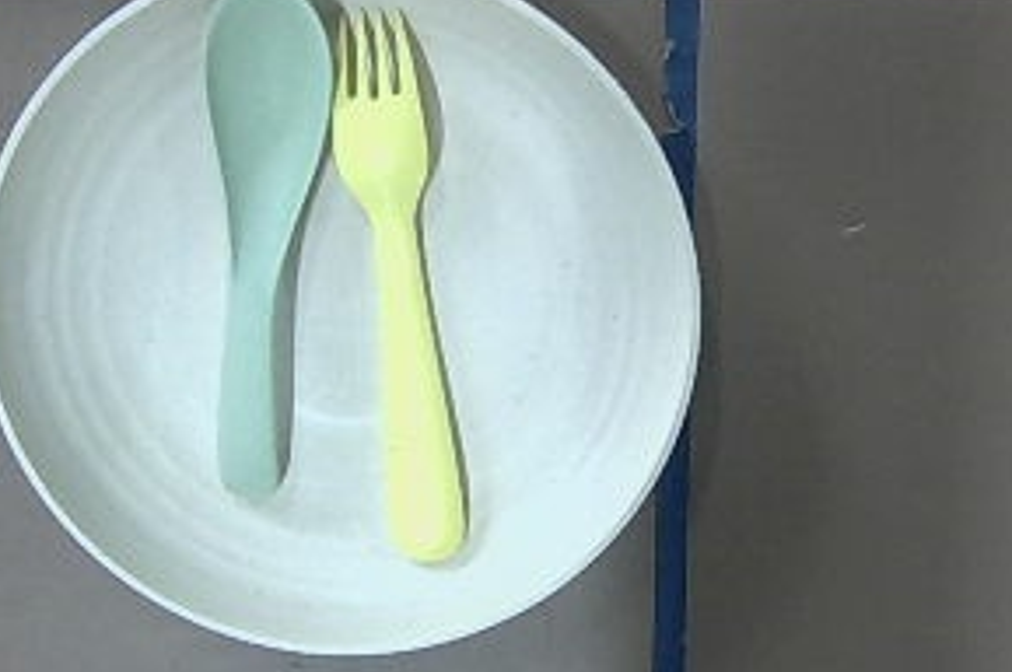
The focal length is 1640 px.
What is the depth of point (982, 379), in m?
0.48
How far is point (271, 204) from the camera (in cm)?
45.1
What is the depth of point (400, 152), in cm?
44.6
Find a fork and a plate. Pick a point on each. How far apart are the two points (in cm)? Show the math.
Fork: at (379, 134), depth ≈ 44.3 cm
Plate: at (565, 281), depth ≈ 46.9 cm
Gap across the image ≈ 6.3 cm
Depth gap = 46.9 - 44.3 = 2.6 cm
Total distance = √(gap across the image² + depth gap²) = √(6.3² + 2.6²) = 6.8 cm
